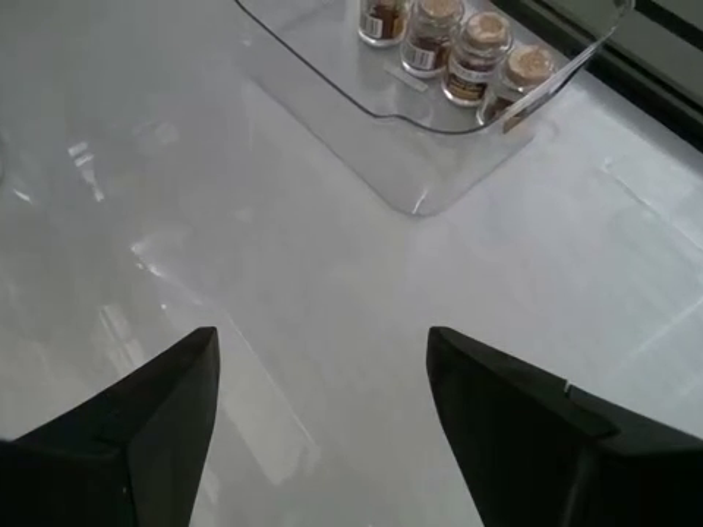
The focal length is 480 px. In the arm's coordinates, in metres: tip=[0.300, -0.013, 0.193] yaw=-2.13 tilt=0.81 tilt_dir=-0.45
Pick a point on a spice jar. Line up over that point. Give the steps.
Spice jar: pixel (482, 44)
Spot straight below the gripper: (341, 437)
Offset right in the image: about 0.113 m
Offset up in the image: about 0.253 m
Image right, in the arm's axes = (cos(yaw), sin(yaw)) = (cos(-2.13), sin(-2.13)) = (-0.531, -0.848)
Image up, in the arm's axes = (-sin(yaw), cos(yaw)) = (0.848, -0.531)
Move = offset right * image right + offset up * image up = 0.113 * (-0.531, -0.848) + 0.253 * (0.848, -0.531) = (0.155, -0.230) m
Target = tip + move = (0.300, -0.013) + (0.155, -0.230) = (0.455, -0.243) m
Distance to move = sqrt(0.155^2 + (-0.230)^2) = 0.277 m
Lined up before moving (within 0.02 m)? 0.277 >= 0.02, so no
